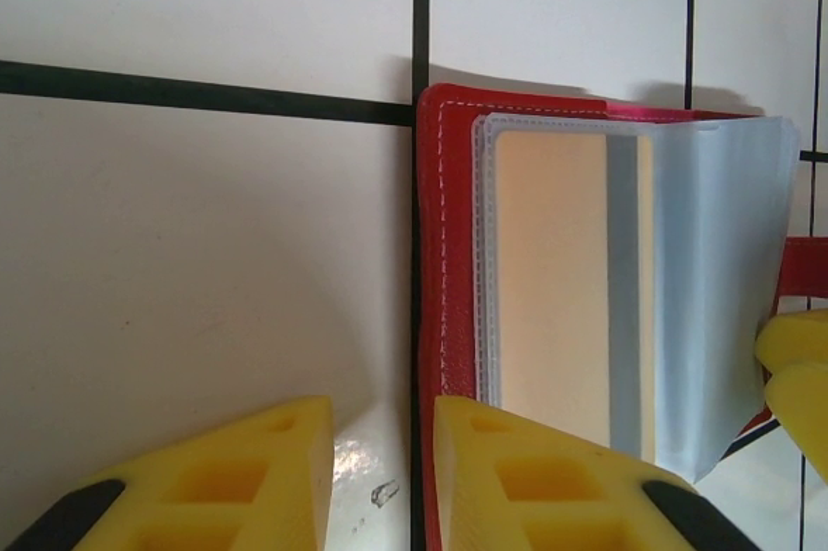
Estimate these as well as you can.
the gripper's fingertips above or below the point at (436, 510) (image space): Above
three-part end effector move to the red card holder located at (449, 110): Right 1.2 centimeters / up 4.5 centimeters / forward 3.1 centimeters
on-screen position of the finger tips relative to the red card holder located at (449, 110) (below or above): Below
